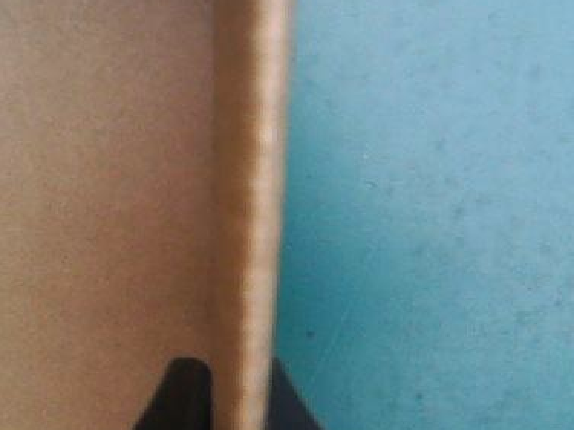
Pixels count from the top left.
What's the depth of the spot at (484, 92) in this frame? 0.192 metres.
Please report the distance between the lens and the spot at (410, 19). 0.190 metres.
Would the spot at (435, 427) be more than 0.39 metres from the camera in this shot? No.
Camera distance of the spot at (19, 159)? 0.171 metres.
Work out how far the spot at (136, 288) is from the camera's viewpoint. 0.175 metres.
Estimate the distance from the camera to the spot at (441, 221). 0.194 metres.
